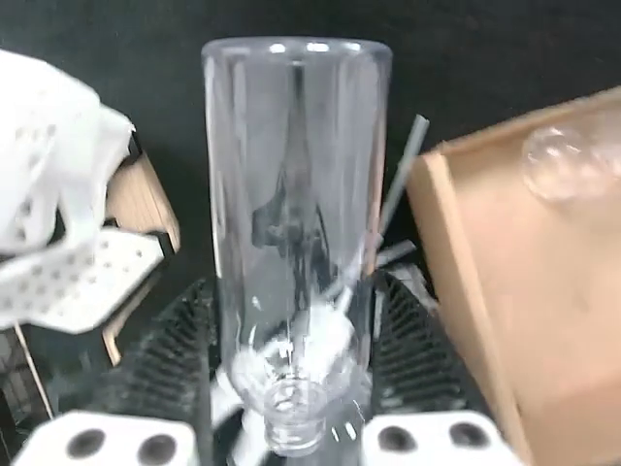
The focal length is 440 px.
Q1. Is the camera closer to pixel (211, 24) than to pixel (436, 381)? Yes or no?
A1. no

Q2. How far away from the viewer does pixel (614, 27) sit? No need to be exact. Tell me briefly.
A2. The camera sees pixel (614, 27) at a depth of 23cm.

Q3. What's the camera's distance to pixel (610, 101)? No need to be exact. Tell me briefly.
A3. Measured from the camera, pixel (610, 101) is 22cm away.

